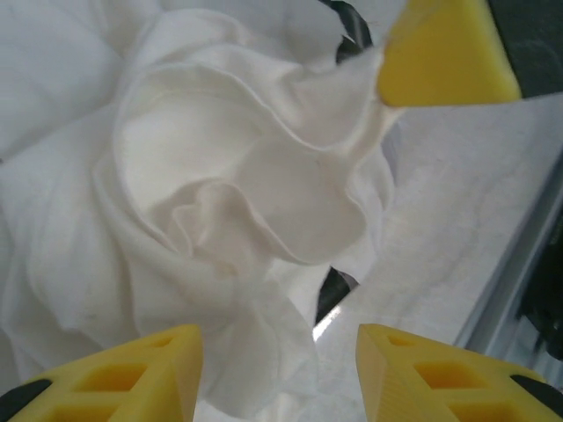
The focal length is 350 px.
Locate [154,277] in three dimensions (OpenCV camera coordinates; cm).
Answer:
(-4.3, 2.3, 12.1)

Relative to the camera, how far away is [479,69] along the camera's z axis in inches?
3.50

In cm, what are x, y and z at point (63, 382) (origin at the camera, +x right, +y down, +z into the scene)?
(-3.9, 3.2, 6.3)

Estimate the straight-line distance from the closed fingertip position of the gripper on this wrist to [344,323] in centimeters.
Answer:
13.6

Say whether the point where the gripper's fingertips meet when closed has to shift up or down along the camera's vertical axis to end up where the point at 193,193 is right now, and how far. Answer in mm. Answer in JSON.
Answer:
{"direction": "up", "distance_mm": 42}

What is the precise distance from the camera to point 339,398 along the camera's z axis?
20.4cm

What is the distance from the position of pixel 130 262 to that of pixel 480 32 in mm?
122

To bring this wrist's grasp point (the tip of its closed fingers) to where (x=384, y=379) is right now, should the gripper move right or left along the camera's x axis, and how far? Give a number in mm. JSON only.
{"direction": "right", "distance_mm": 22}

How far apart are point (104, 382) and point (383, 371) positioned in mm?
59

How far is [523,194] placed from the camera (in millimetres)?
327

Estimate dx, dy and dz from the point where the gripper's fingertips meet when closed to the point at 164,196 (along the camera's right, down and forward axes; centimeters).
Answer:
(-4.0, -4.1, 2.9)

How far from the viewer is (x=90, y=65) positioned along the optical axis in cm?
14.2

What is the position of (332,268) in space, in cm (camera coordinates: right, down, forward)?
(3.4, 3.4, 20.8)

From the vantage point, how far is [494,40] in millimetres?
84

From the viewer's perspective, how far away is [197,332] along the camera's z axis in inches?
3.50

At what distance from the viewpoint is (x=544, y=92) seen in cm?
8.8

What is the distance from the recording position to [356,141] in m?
0.12

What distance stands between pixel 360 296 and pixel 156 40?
0.18 metres

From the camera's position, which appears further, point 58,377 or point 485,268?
point 485,268

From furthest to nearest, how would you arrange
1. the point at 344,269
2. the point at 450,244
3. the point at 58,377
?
the point at 450,244
the point at 344,269
the point at 58,377

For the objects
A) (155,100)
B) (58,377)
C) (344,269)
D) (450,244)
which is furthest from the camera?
(450,244)

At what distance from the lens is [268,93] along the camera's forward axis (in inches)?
4.60

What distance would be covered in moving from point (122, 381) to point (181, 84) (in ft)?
0.29

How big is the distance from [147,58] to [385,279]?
0.20 metres

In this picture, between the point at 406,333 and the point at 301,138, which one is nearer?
the point at 406,333

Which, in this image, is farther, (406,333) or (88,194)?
(88,194)

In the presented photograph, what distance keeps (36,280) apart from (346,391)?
0.17 m
